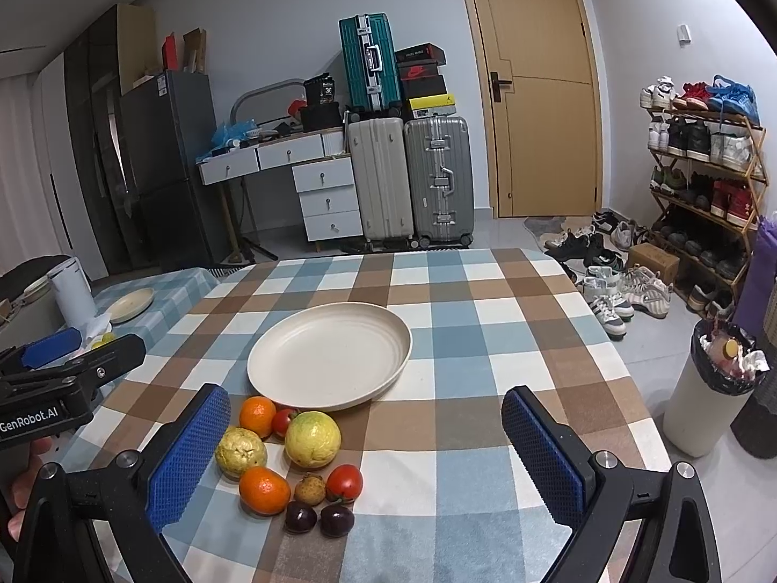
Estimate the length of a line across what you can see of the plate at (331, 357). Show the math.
Real size ≈ 19.6 cm
Edge pixels: (250, 381), (411, 333)
Apparent size = √((411 − 250)² + (381 − 333)²) = 168 px
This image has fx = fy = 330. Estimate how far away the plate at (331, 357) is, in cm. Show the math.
Depth = focal length × real size ÷ apparent size = 330 × 19.6 ÷ 168 = 38.5 cm
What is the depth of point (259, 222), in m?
2.38
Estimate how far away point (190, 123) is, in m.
1.75
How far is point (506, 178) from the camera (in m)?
2.09
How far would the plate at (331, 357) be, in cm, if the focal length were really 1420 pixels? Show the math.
Depth = focal length × real size ÷ apparent size = 1420 × 19.6 ÷ 168 = 165.7 cm
